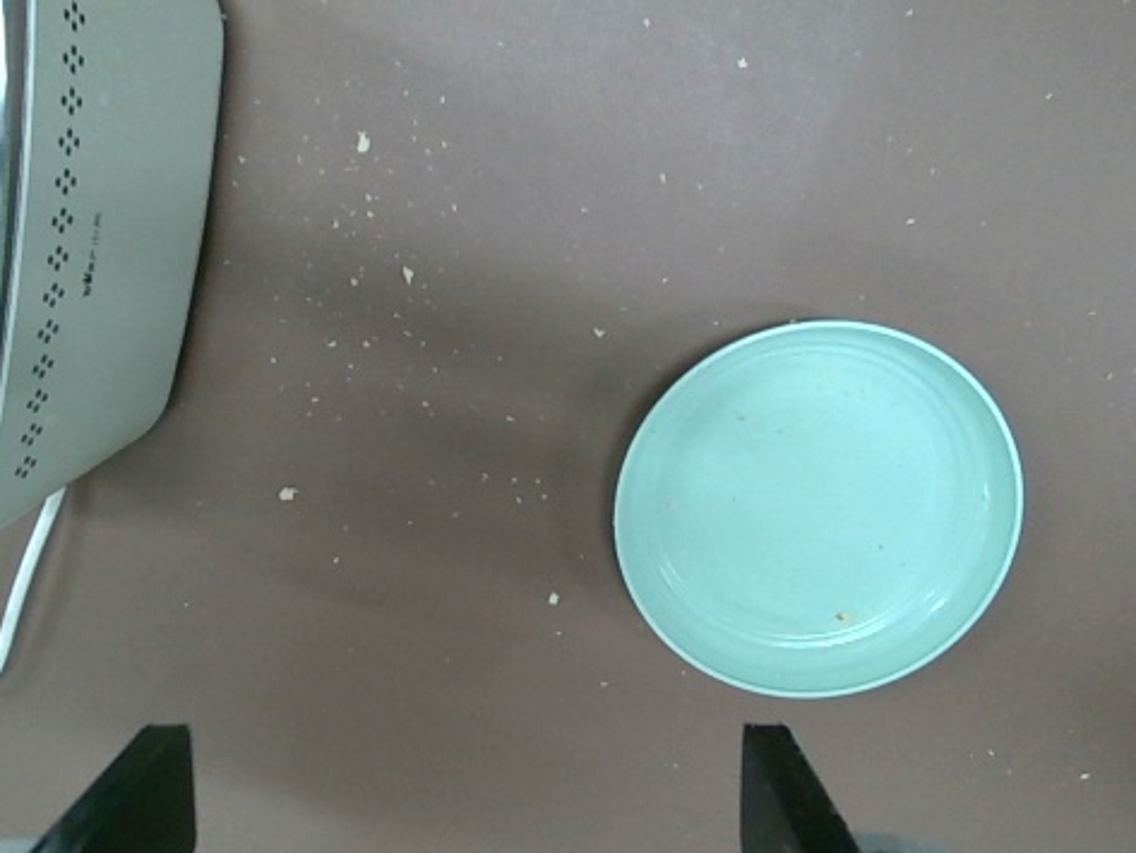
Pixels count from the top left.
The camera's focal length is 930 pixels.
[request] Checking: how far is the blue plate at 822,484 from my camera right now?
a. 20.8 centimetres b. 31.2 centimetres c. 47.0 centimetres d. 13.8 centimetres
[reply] c. 47.0 centimetres
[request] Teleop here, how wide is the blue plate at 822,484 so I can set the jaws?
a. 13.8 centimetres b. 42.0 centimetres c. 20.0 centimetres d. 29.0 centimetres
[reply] c. 20.0 centimetres
